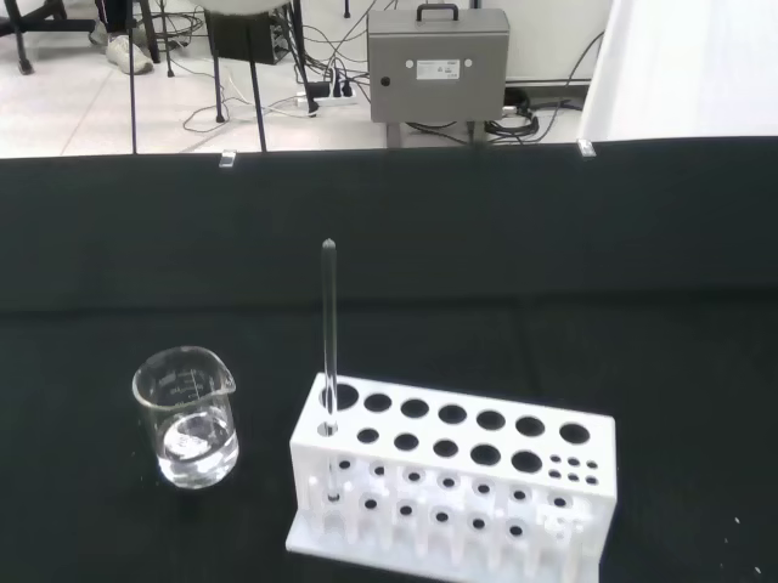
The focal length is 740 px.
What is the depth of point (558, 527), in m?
0.52
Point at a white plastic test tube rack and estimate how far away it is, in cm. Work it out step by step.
Position in the image: (466, 488)
Edge pixels: (293, 463), (613, 511)
Size in the image = √((613 - 293)² + (511 - 463)²) = 324 px
Real size ≈ 22.5 cm
Depth = focal length × real size / size in the image = 740 × 22.5 / 324 = 51.4 cm
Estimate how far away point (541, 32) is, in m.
2.71
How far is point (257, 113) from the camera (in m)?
2.54
